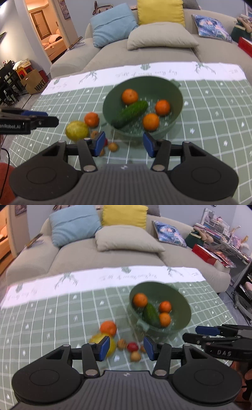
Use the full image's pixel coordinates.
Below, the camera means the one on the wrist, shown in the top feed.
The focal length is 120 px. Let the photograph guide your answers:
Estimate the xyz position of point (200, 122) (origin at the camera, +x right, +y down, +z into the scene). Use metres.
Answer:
(0.212, 0.044, 0.276)

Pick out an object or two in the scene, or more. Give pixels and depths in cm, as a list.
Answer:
- green bowl (149, 85): 34.8 cm
- green checked tablecloth (212, 118): 27.0 cm
- paper bag (34, 83): 152.2 cm
- yellow lemon (77, 130): 29.2 cm
- cucumber (130, 114): 27.1 cm

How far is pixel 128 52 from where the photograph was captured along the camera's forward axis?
68.0 centimetres

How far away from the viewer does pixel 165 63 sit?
1.692 feet

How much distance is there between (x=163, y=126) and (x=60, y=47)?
381.4 centimetres

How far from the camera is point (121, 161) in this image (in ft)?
0.86

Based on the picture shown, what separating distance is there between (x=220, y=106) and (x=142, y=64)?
1.341 ft

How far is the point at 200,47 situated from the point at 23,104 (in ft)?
8.74

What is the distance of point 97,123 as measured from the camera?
1.125 ft

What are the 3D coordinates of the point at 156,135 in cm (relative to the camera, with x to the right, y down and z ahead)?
(6.0, 5.4, 21.5)

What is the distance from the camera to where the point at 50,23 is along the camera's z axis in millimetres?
3300

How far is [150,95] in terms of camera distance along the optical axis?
14.41 inches

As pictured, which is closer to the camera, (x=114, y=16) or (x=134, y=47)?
(x=134, y=47)

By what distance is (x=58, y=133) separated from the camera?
369mm

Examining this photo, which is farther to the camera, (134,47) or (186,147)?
(134,47)

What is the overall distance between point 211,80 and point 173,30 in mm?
456

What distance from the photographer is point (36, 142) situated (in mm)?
363

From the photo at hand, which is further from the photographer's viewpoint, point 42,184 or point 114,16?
point 114,16
